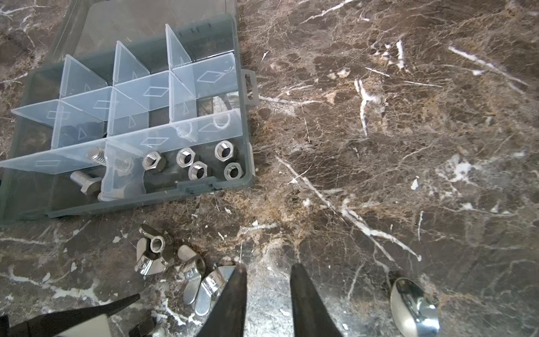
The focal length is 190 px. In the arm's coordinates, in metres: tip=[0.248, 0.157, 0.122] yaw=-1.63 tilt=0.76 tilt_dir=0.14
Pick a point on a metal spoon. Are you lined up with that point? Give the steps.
Metal spoon: at (414, 309)
Going straight down, the gripper lands at: (287, 247)
Gap right in the picture ≈ 0.108 m
Gap up in the picture ≈ -0.044 m
Picture right, in the arm's axes = (cos(yaw), sin(yaw)) = (cos(-1.63), sin(-1.63)) = (-0.059, -0.998)
Picture up, in the arm's axes = (-sin(yaw), cos(yaw)) = (0.998, -0.059)
Move = gap right × picture right + gap up × picture up = 0.108 × (-0.059, -0.998) + (-0.044) × (0.998, -0.059) = (-0.050, -0.105) m
Target = tip + move = (0.248, 0.157) + (-0.050, -0.105) = (0.198, 0.052) m
Length of the move = √((-0.050)² + (-0.105)²) = 0.116 m
Lined up (within 0.02 m)? 0.116 ≥ 0.02, so no
